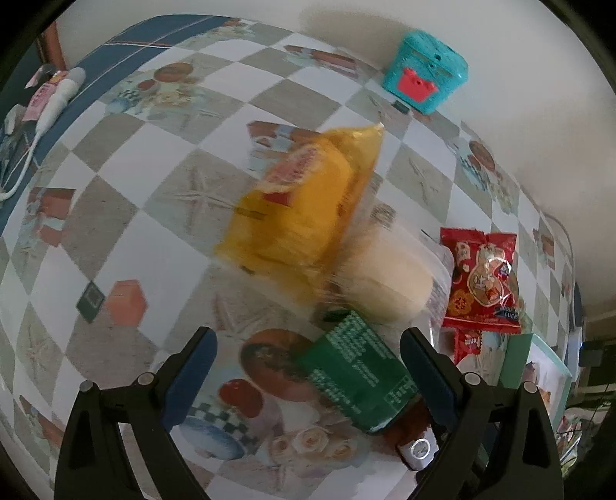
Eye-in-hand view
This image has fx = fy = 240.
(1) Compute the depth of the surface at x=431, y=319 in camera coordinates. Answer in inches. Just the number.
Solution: 4.5
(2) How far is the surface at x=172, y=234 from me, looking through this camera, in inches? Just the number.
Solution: 5.1
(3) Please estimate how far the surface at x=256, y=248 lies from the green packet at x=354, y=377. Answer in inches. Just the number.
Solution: 3.2
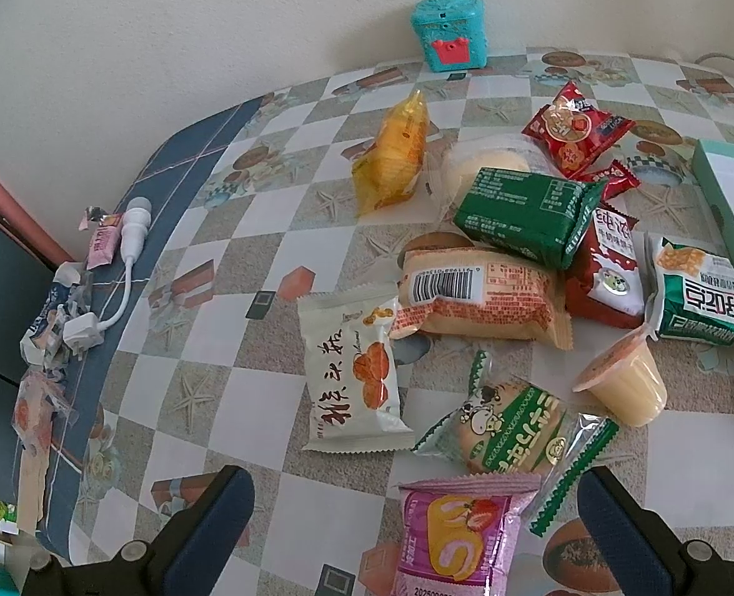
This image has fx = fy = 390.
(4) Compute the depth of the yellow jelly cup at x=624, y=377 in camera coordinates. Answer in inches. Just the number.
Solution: 5.4
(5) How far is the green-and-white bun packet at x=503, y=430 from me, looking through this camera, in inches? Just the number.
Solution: 6.2
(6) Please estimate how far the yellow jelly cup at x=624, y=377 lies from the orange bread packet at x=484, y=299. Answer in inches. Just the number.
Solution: 3.1
